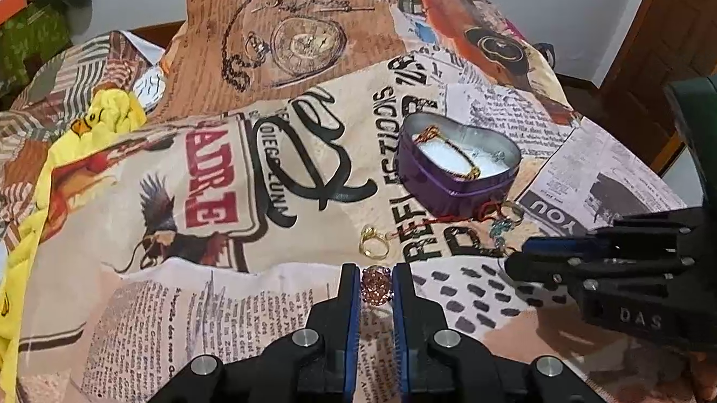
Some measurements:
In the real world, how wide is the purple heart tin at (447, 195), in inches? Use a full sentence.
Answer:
In reality, the purple heart tin at (447, 195) is 3.4 inches wide.
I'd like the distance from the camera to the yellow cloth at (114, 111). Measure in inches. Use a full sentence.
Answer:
In this image, the depth of the yellow cloth at (114, 111) is roughly 14.7 inches.
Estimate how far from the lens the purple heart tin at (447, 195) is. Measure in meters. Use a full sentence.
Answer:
The estimated depth of the purple heart tin at (447, 195) from the camera is 0.214 meters.
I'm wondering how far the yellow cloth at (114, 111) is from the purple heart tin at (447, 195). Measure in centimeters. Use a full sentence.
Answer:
The yellow cloth at (114, 111) lies at a distance from the purple heart tin at (447, 195) of about 48.5 centimeters.
